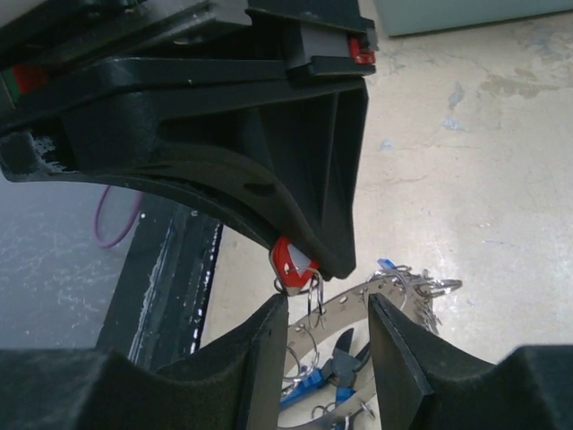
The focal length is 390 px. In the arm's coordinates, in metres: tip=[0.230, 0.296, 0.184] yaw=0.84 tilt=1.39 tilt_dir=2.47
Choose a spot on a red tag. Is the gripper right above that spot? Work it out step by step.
Red tag: pixel (289, 260)
Where the gripper would land: (328, 289)
Gap right in the picture: about -0.009 m
Gap up in the picture: about 0.005 m
Picture right, in the arm's axes = (cos(yaw), sin(yaw)) = (cos(0.84), sin(0.84)) = (0.667, 0.745)
Picture up, in the arm's axes = (-sin(yaw), cos(yaw)) = (-0.745, 0.667)
Move = gap right * picture right + gap up * picture up = -0.009 * (0.667, 0.745) + 0.005 * (-0.745, 0.667) = (-0.010, -0.003) m
Goal = tip + move = (0.230, 0.296) + (-0.010, -0.003) = (0.220, 0.293) m
Length of the move = sqrt((-0.010)^2 + (-0.003)^2) = 0.010 m
Lined up (within 0.02 m)? 0.010 < 0.02, so yes
